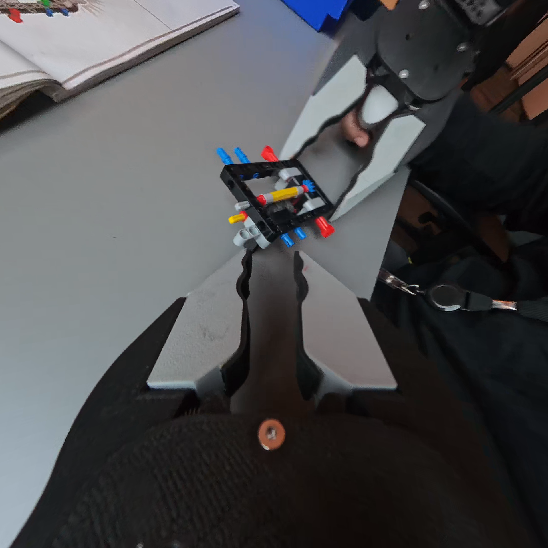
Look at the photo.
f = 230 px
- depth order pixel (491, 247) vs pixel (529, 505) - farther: pixel (491, 247)
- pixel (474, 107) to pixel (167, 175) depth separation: 10.0 cm
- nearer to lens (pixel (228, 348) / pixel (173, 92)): pixel (228, 348)
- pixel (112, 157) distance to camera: 15.7 cm
